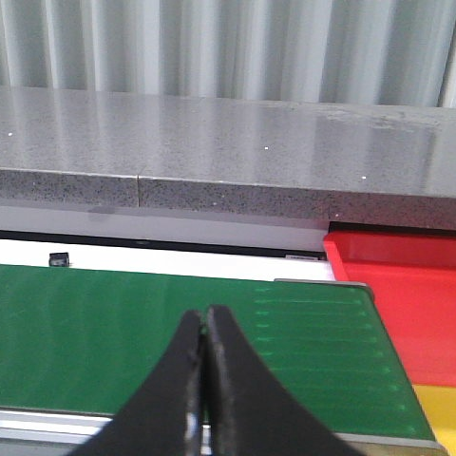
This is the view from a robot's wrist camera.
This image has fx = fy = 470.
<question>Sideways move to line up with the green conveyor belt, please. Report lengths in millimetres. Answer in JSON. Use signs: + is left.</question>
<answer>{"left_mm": 138}</answer>
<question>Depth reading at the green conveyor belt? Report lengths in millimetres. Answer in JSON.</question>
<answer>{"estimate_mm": 311}</answer>
